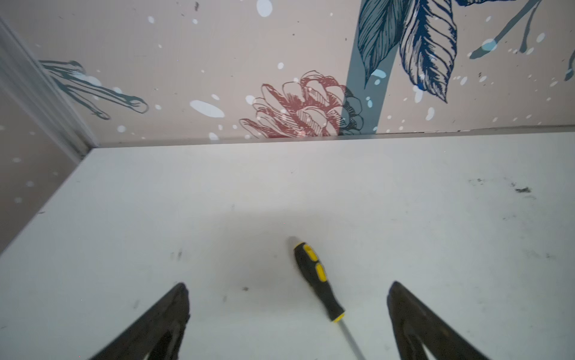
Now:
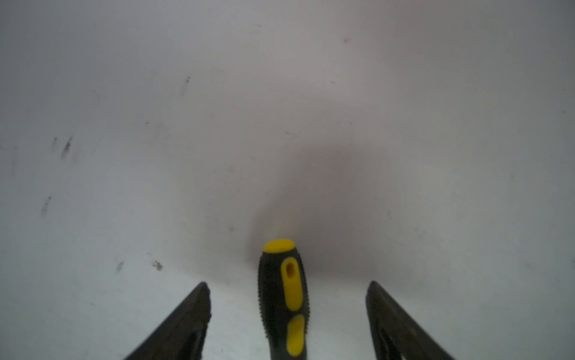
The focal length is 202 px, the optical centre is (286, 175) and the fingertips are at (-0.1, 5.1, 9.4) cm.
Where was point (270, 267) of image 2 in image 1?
[298, 248]
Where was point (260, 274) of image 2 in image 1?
[296, 255]
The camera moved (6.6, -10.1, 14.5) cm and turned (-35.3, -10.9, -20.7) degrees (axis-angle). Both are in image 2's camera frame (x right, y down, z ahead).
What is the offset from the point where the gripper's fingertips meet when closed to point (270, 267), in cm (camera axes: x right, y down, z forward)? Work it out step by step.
Same point in image 1: (298, 248)
Lens distortion: small
Corrected for the turn = (298, 248) rotated by (35.3, 10.9, 20.7) degrees = (333, 129)
Disparity in y = 129 − 267 = -138 px
Pixels from centre = 129 − 175 = -46 px
Depth = (focal length × move down − pixels from centre × move ahead) ÷ disparity = (202 × (-10.1) − (-46) × 14.5) ÷ (-138) = (-2040.2 − (-667)) ÷ (-138) = -1373.2 ÷ (-138) = 10.0 cm
Right of the camera ≈ -0.8 cm
Down from the camera ≈ 4.2 cm
From the fingertips = (right, down, depth) − fingertips = (-0.8, 4.2, 10.0) − (-0.1, 5.1, 9.4) = (-0.7, -0.9, 0.6) cm
If I closed now, would that point be between the fingertips? maybe
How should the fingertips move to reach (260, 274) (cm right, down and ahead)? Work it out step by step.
Same point in image 1: (296, 255)
Lens distortion: small
Corrected for the turn = (296, 255) rotated by (35.3, 10.9, 20.7) degrees = (328, 134)
Disparity in y = 134 − 274 = -140 px
Pixels from centre = 134 − 175 = -41 px
Depth = (focal length × move down − pixels from centre × move ahead) ÷ disparity = (202 × (-10.1) − (-41) × 14.5) ÷ (-140) = (-2040.2 − (-594.5)) ÷ (-140) = -1445.7 ÷ (-140) = 10.3 cm
Right of the camera ≈ -1.3 cm
Down from the camera ≈ 4.7 cm
From the fingertips = (right, down, depth) − fingertips = (-1.3, 4.7, 10.3) − (-0.1, 5.1, 9.4) = (-1.2, -0.4, 0.9) cm
If I closed now, would that point be between the fingertips? maybe
